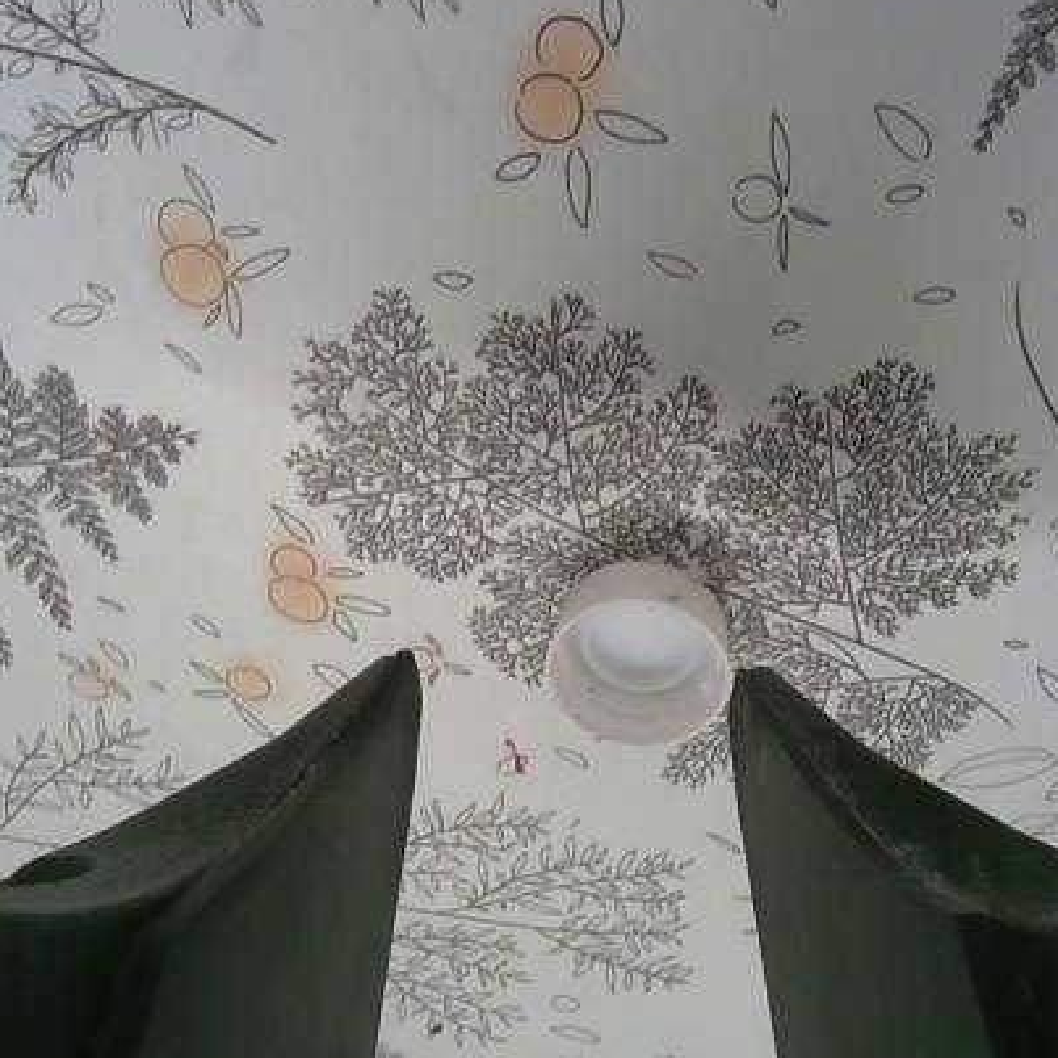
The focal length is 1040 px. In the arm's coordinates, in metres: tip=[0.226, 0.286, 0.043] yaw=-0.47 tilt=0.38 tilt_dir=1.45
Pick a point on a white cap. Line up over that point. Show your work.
White cap: pixel (636, 665)
Spot straight below the gripper: (597, 586)
Gap right in the picture ~ 0.007 m
Gap up in the picture ~ -0.020 m
Picture right, in the arm's axes = (cos(yaw), sin(yaw)) = (cos(-0.47), sin(-0.47)) = (0.892, -0.453)
Picture up, in the arm's axes = (-sin(yaw), cos(yaw)) = (0.453, 0.892)
Move = gap right * picture right + gap up * picture up = 0.007 * (0.892, -0.453) + (-0.020) * (0.453, 0.892) = (-0.003, -0.021) m
New position = tip + move = (0.226, 0.286) + (-0.003, -0.021) = (0.223, 0.265) m
Length of the move = sqrt((-0.003)**2 + (-0.021)**2) = 0.021 m
Lined up before the move (within 0.02 m)? 0.021 >= 0.02, so no
